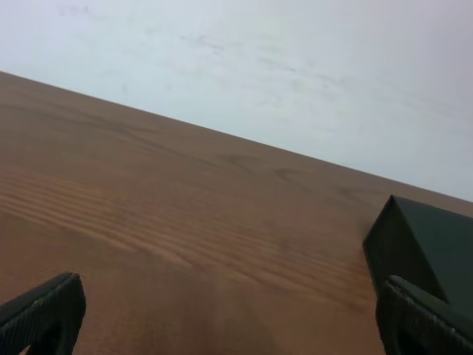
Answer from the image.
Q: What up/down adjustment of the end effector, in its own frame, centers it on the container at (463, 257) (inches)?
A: You'd move 5.2 in down.
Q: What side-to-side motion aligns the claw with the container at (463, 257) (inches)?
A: Estimate: 8.9 in right.
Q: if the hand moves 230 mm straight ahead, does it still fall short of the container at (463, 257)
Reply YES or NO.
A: NO.
